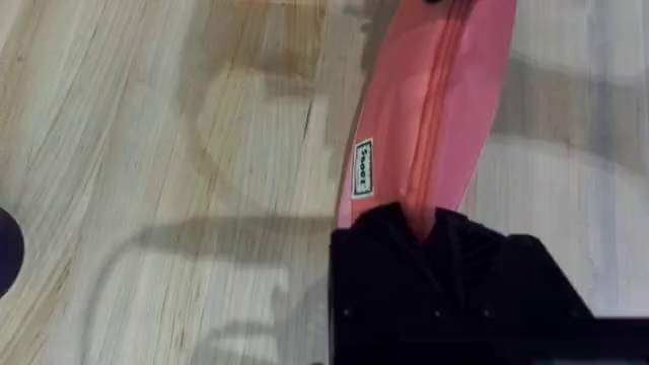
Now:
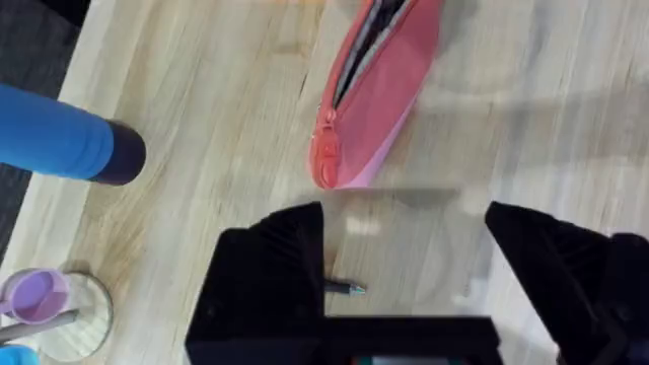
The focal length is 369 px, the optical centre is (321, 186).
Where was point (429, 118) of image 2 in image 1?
[495, 161]
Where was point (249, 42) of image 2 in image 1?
[214, 53]
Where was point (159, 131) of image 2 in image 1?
[52, 205]
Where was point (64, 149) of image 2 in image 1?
out of view
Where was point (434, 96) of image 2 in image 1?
[496, 131]
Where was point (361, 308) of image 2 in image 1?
out of view
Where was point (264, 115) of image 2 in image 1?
[249, 167]
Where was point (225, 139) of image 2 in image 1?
[183, 211]
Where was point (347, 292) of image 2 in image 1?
out of view
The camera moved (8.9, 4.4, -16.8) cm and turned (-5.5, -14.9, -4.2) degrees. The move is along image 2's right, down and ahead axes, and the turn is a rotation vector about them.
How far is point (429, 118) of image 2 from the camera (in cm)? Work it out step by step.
In image 1: (495, 161)
Lens distortion: small
With the camera's turn undone = (495, 161) rotated by (5.5, 14.9, 4.2) degrees = (638, 136)
Disparity in x = 638 - 429 = 209 px
Pixels from centre = 638 - 321 = 317 px
Depth = (focal length * move right - pixels from centre * move ahead) / disparity = (369 * 8.9 - 317 * (-16.8)) / 209 = (3284.1 - (-5325.6)) / 209 = 8609.7 / 209 = 41.2 cm
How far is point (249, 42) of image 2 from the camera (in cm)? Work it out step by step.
In image 1: (214, 53)
Lens distortion: small
With the camera's turn undone = (214, 53) rotated by (5.5, 14.9, 4.2) degrees = (322, 13)
Disparity in x = 322 - 249 = 73 px
Pixels from centre = 322 - 321 = 1 px
Depth = (focal length * move right - pixels from centre * move ahead) / disparity = (369 * 8.9 - 1 * (-16.8)) / 73 = (3284.1 - (-16.8)) / 73 = 3300.9 / 73 = 45.2 cm
